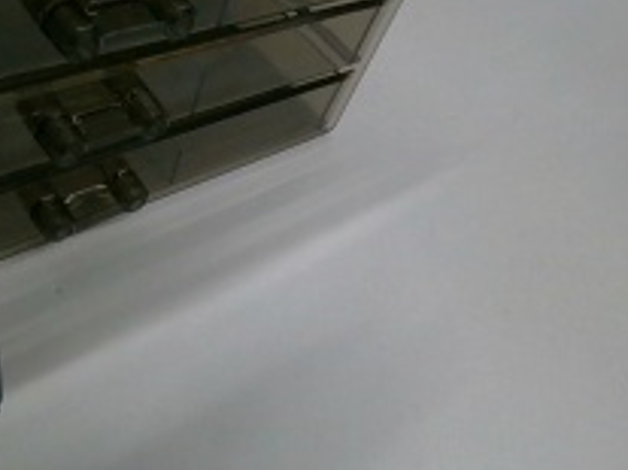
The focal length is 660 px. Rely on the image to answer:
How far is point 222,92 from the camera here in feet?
0.675

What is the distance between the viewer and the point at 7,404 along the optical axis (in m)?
0.173

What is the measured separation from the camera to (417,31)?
354 mm

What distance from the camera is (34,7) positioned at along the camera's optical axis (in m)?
0.134

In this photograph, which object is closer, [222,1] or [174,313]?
[222,1]

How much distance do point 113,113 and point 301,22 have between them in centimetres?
6.7

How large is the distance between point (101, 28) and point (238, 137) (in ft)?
0.293

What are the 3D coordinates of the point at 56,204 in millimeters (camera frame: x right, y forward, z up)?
(-75, 186, 9)

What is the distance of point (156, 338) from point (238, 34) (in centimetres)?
9.4

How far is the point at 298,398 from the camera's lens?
0.207m

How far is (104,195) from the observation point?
0.201 metres

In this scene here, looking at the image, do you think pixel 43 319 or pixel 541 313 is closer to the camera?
pixel 43 319

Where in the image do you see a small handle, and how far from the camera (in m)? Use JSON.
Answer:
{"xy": [98, 7], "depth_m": 0.145}

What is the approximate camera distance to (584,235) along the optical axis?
30.5 centimetres

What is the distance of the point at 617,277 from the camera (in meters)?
0.297

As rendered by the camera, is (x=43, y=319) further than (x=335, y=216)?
No

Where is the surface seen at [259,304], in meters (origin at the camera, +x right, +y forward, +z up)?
(-0.019, 0.221, -0.023)

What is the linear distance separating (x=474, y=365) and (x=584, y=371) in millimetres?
48
